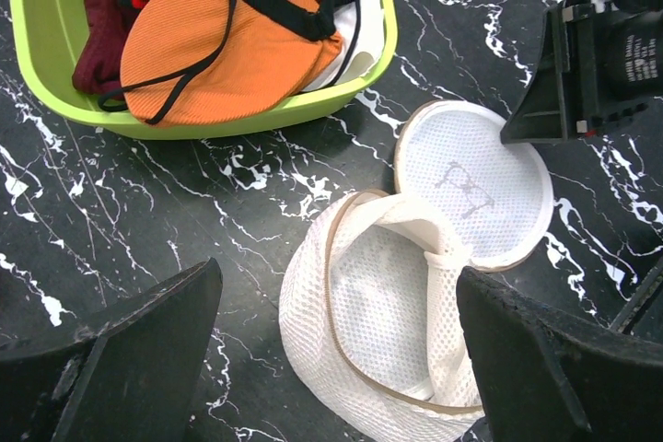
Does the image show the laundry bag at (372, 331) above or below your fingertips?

below

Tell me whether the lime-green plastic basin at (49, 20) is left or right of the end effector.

left

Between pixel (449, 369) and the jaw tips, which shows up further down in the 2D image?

pixel (449, 369)

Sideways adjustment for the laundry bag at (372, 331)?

0.027m right

